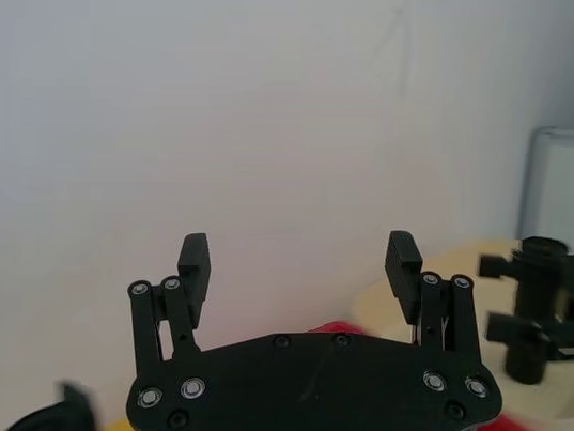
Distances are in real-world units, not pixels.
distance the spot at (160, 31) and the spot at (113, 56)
1.8 inches
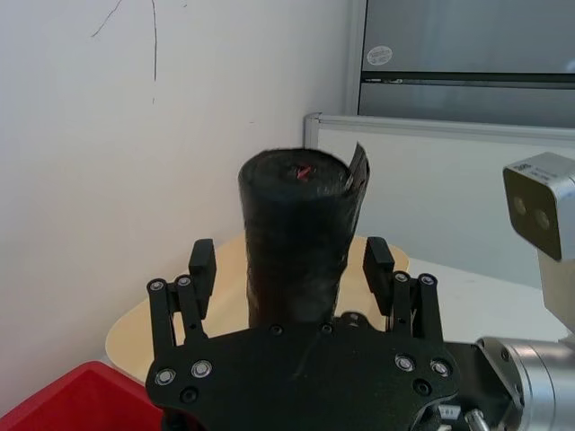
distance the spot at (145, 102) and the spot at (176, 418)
14.6 inches
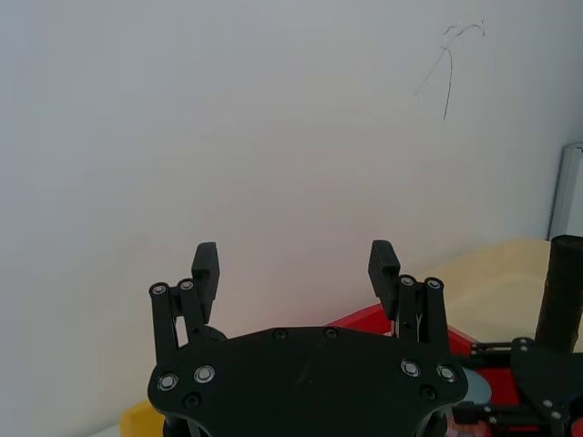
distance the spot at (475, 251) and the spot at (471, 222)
2.1 inches
